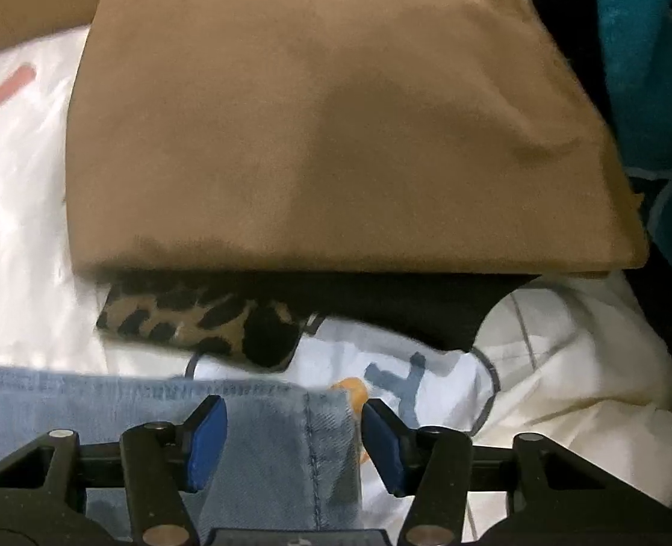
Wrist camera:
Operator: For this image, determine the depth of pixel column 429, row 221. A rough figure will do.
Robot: Roughly 17 centimeters from the viewpoint.
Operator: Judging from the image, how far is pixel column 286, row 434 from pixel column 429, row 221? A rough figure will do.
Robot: roughly 10 centimeters
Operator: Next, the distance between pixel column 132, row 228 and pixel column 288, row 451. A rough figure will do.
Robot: Roughly 11 centimeters.
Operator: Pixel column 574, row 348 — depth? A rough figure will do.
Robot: Roughly 19 centimeters from the viewpoint.
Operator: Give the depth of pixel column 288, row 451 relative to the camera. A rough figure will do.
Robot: It's roughly 16 centimeters from the lens.
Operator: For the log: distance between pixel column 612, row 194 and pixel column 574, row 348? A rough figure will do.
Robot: Straight line: 8 centimeters.
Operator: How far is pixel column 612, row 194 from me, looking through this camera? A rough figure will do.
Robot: The depth is 17 centimeters.
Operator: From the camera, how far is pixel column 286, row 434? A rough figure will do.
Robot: It's roughly 17 centimeters from the lens.
